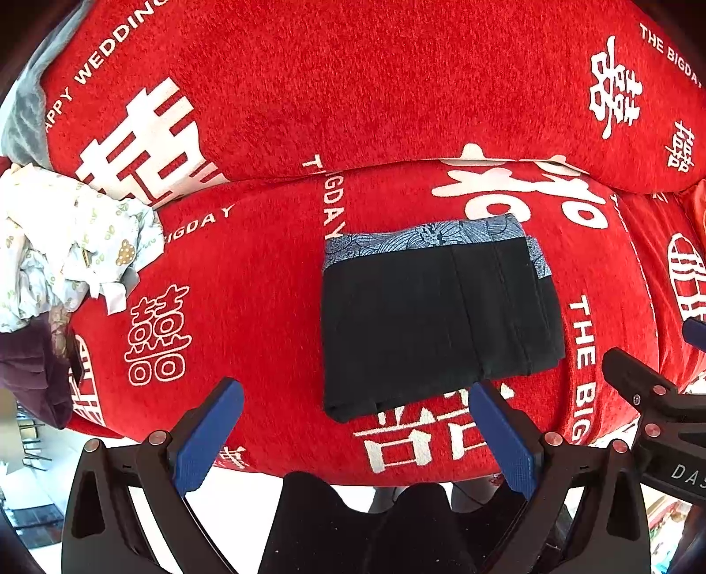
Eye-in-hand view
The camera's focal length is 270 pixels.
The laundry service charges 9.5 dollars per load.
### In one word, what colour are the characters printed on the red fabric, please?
White

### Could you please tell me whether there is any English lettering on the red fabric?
Yes, there is English lettering on the red fabric.

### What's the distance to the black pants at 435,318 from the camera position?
0.281 m

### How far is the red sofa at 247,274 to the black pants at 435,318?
0.299 m

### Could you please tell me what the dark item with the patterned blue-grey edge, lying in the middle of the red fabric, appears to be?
It appears to be a folded piece of clothing.

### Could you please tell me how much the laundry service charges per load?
9.5 dollars per load

